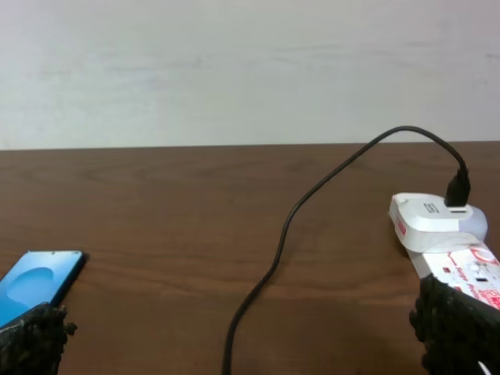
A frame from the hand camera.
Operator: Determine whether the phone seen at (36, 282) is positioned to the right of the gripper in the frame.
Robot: no
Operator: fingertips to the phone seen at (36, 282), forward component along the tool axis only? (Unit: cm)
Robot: 20.5cm
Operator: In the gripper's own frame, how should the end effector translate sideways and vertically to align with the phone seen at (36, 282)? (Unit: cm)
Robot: 18.5cm to the left and 15.0cm down
